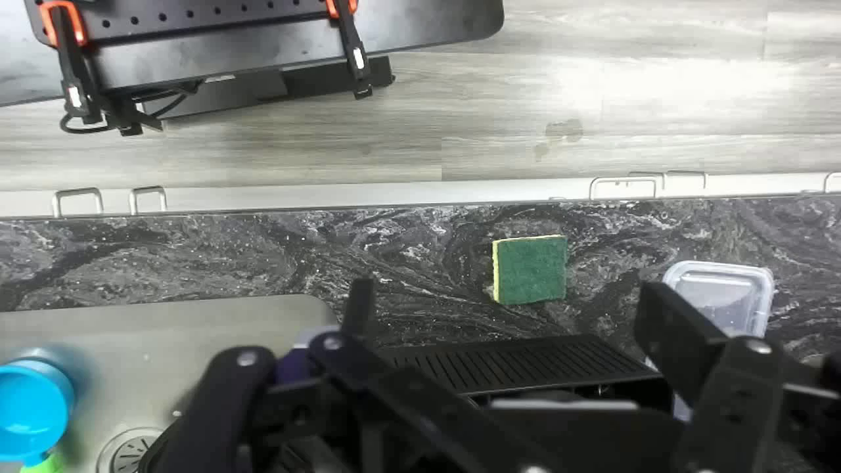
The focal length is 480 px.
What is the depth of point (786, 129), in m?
1.694
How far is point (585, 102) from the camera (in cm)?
150.3
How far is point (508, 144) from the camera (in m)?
1.465
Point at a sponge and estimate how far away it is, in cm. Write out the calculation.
Location: (531, 269)
Edge pixels: (492, 270), (566, 270)
Size in the image = 566 - 492 = 74 px
True size: about 8.6 cm
Distance = focal length * true size / size in the image = 480 * 8.6 / 74 = 55.8 cm
